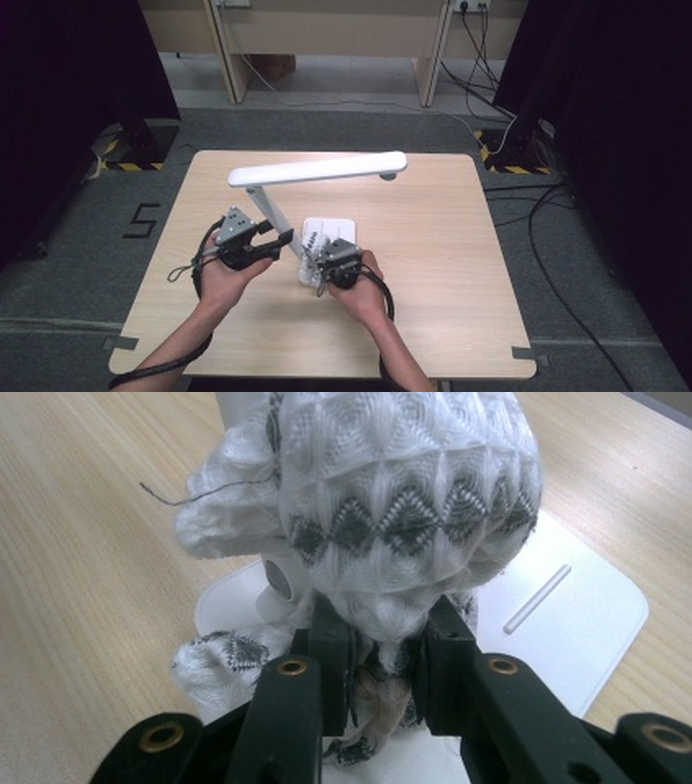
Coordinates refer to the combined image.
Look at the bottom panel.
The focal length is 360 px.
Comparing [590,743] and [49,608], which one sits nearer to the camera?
[590,743]

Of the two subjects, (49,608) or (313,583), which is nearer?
(313,583)

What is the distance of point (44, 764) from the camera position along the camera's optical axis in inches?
4.17

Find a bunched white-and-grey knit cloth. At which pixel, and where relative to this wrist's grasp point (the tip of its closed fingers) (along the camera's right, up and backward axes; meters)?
[408, 496], offset (0.002, 0.023, 0.049)

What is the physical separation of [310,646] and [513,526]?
0.155ft

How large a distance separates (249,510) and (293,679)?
0.037 meters

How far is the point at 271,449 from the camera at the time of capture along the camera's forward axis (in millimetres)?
71

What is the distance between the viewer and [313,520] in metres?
0.068

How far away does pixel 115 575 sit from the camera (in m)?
0.144

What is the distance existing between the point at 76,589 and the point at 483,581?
0.488ft

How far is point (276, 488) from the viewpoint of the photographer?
7.3 cm

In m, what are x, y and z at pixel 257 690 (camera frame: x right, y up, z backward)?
(-0.015, -0.018, -0.061)

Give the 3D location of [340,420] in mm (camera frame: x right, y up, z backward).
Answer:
(-1, 29, -62)

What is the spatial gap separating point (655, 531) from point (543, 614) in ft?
0.440

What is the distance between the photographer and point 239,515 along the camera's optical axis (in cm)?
7.7

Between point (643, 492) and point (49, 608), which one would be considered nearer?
point (49, 608)

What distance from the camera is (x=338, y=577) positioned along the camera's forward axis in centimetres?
7.2

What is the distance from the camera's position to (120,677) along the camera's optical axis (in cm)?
12.3
